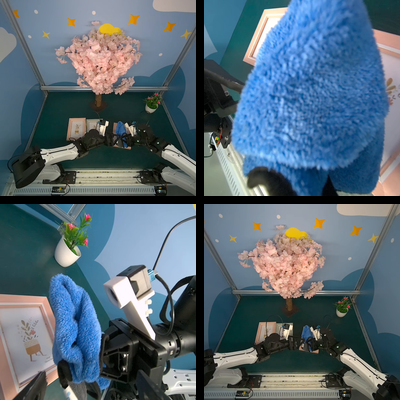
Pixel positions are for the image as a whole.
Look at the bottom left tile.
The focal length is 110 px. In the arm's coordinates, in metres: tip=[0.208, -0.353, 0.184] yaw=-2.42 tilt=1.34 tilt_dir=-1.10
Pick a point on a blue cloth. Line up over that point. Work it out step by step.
Blue cloth: at (75, 326)
Where the gripper would land: (66, 375)
Error right in the image ≈ -0.020 m (measured parallel to the ground, though from here the point appears right of the landing spot)
Error up in the image ≈ 0.031 m
Image right, in the arm's axes = (cos(yaw), sin(yaw)) = (cos(-2.42), sin(-2.42)) = (-0.751, -0.661)
Image up, in the arm's axes = (-sin(yaw), cos(yaw)) = (0.661, -0.751)
Move = error right · image right + error up · image up = -0.020 · (-0.751, -0.661) + 0.031 · (0.661, -0.751) = (0.036, -0.010) m
Target = tip + move = (0.208, -0.353) + (0.036, -0.010) = (0.244, -0.363) m
Distance to move = √(0.036² + (-0.010)²) = 0.037 m
Lined up to begin with (within 0.02 m)? 0.037 ≥ 0.02, so no
